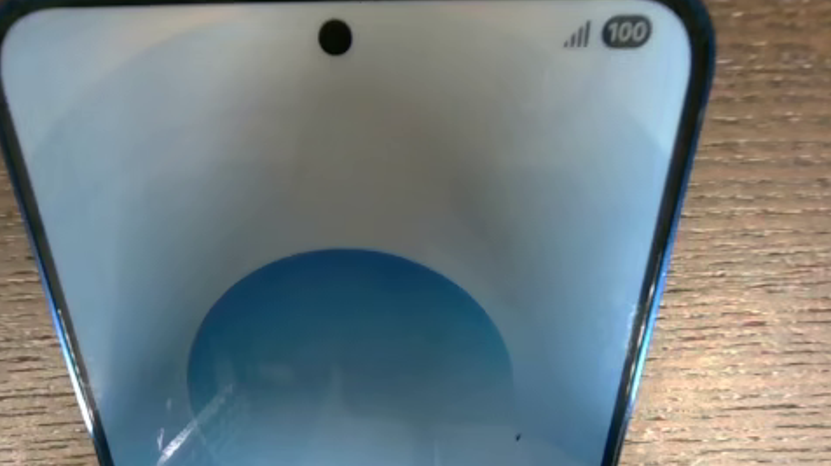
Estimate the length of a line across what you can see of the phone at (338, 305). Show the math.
Actual size ~ 7.5 cm
Edges: (51, 305), (655, 305)
Apparent size = 655 - 51 = 604 px
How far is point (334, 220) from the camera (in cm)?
6.5
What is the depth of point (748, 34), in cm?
6.4
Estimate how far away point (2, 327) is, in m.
0.084
